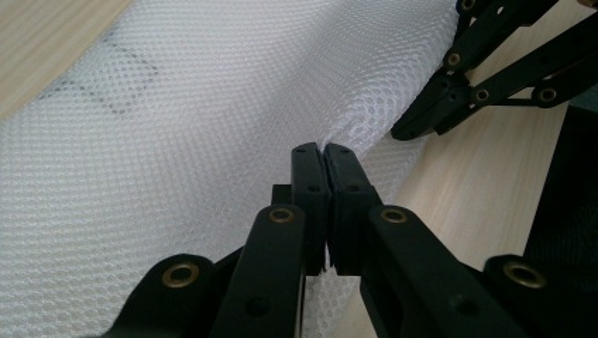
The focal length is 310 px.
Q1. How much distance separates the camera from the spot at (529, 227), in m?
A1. 0.167 m

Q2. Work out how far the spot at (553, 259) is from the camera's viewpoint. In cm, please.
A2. 18.3 cm

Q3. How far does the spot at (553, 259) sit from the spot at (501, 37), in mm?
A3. 141 mm

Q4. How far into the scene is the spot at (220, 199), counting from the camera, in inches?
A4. 5.7 in

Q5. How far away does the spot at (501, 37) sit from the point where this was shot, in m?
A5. 0.126 m

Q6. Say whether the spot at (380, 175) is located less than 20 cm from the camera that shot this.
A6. yep

